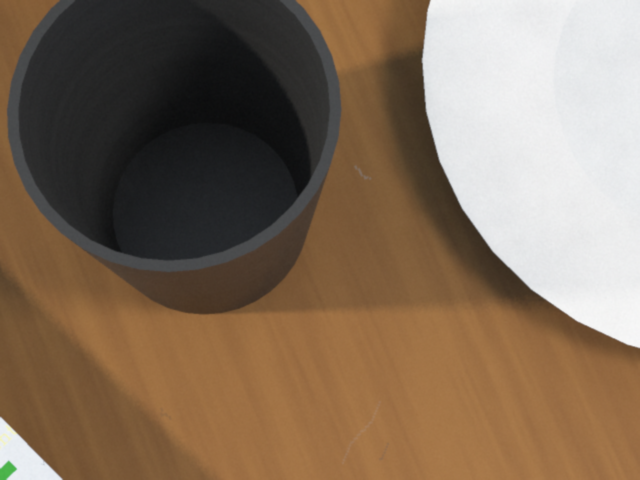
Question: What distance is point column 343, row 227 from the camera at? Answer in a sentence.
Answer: Seen from the camera, point column 343, row 227 lies at a depth of 74.8 cm.

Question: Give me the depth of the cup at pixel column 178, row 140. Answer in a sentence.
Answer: The photo places the cup at pixel column 178, row 140 at a depth of 75.4 cm.

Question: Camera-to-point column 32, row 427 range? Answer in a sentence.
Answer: In camera coordinates, point column 32, row 427 has a depth of 73.6 cm.

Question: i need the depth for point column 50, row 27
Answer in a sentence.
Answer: Judging by eye, point column 50, row 27 is 66.4 cm from the camera.

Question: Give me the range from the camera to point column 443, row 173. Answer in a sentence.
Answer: The z-distance from the camera to point column 443, row 173 is 75.2 cm.

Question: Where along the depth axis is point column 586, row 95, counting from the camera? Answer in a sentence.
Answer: The range from the camera to point column 586, row 95 is 75.2 cm.

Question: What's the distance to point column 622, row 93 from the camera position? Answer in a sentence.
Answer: The range from the camera to point column 622, row 93 is 75.2 cm.

